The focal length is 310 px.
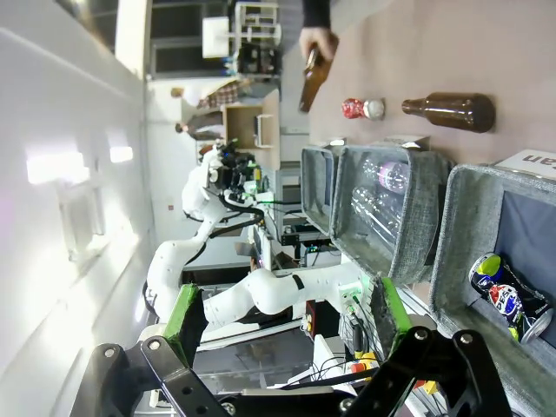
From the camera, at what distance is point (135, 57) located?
14.072ft

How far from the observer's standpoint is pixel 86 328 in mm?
2341

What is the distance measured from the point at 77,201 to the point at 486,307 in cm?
309.5

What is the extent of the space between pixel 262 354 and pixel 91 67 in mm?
4820

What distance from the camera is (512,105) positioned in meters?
0.314

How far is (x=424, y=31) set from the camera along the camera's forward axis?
18.06 inches

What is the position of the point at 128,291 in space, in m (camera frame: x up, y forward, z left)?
(-0.994, 3.706, 1.954)

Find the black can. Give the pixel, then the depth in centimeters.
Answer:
(510, 296), 29.3 centimeters

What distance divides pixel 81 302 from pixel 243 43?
4460 millimetres

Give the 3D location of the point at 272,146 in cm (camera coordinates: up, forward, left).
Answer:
(50.6, 229.8, 4.6)

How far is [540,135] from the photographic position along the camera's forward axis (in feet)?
0.916

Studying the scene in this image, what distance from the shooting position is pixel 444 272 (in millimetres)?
402

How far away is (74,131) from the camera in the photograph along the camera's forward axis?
2.485 metres

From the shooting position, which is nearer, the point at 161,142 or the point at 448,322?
the point at 448,322

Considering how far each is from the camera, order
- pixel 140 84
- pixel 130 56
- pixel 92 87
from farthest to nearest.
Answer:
pixel 140 84 → pixel 130 56 → pixel 92 87

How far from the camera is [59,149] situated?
221.6cm

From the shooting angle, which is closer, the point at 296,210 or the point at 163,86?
the point at 296,210

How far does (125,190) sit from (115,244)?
91.3 centimetres
